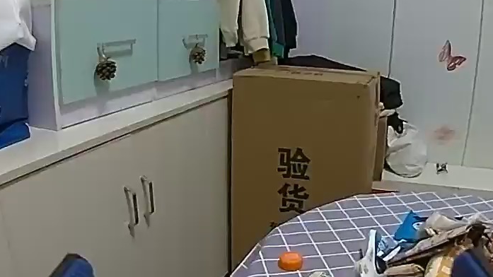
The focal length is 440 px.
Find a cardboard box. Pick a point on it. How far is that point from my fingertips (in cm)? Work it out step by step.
Where the fingertips would meet: at (268, 244), depth ~ 13.1 cm
Cardboard box: at (303, 128), depth ~ 134.7 cm
Forward = object depth - fingertip depth = 134.7 - 13.1 = 121.6 cm
Right of the fingertips ~ 10.6 cm
Down from the fingertips ~ -4.6 cm
Distance = sqrt(forward**2 + right**2 + down**2) = sqrt(121.6**2 + 10.6**2 + (-4.6)**2) = 122.1 cm
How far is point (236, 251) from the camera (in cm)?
153.2
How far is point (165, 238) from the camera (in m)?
1.140
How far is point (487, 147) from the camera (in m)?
1.843
